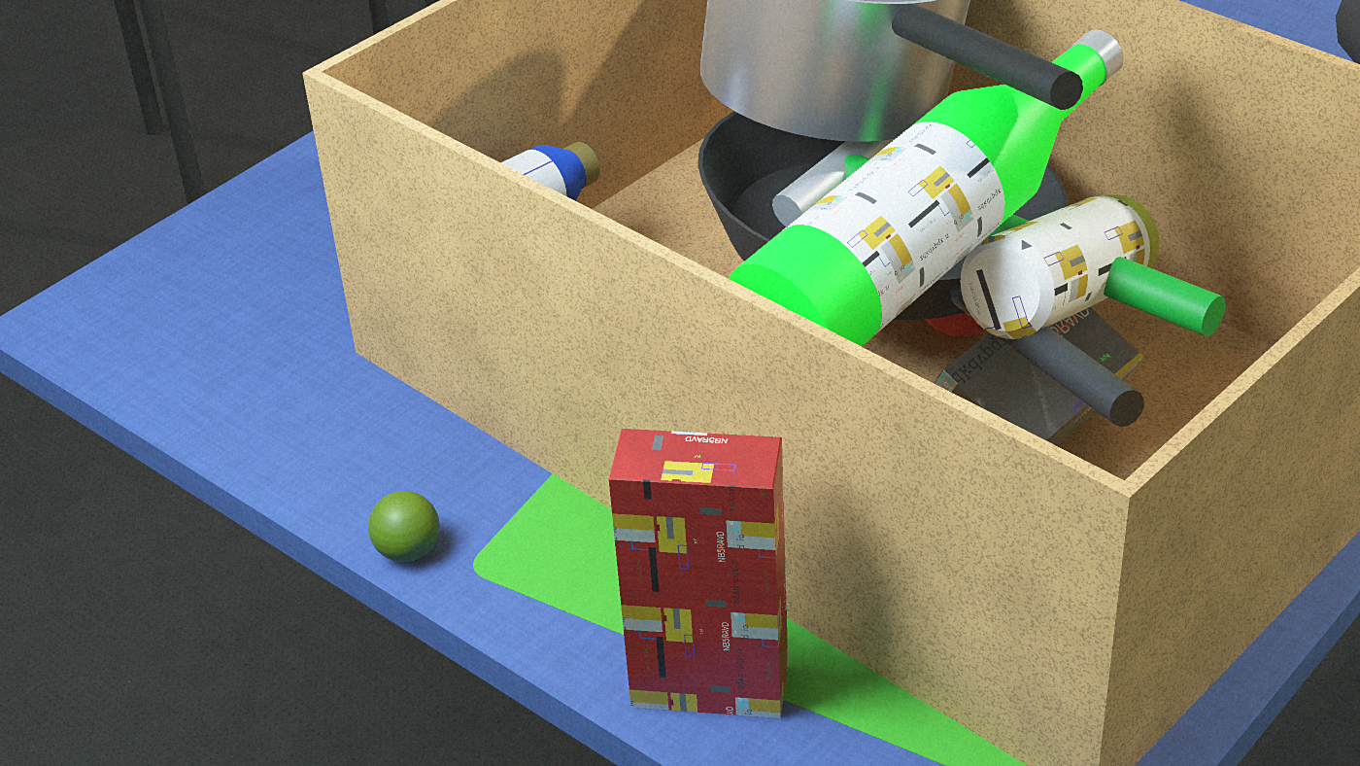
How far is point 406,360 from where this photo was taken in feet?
4.547

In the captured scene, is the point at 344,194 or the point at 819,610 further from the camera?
the point at 344,194

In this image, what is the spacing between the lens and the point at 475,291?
4.195 ft

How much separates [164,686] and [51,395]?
0.999m

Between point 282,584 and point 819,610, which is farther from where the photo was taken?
point 282,584

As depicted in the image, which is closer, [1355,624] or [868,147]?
[868,147]

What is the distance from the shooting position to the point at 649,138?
156.1 centimetres

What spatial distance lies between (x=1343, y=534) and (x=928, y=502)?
30.7 centimetres

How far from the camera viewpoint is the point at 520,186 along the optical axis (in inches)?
46.68

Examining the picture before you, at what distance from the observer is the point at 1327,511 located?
118.9 cm

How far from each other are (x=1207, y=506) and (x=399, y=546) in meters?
0.475

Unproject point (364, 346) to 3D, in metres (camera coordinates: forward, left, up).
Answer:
(1.418, 0.213, 0.025)

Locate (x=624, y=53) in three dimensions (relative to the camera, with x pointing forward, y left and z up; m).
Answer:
(1.499, 0.040, 0.235)

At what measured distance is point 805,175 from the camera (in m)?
1.344

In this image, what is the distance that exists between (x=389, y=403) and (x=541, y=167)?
0.185m

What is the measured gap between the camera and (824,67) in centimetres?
130.6

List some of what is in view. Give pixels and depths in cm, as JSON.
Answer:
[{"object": "ball", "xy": [403, 526], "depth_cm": 124.2}, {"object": "box", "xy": [701, 570], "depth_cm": 109.3}]

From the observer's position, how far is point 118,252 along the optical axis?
1.538m
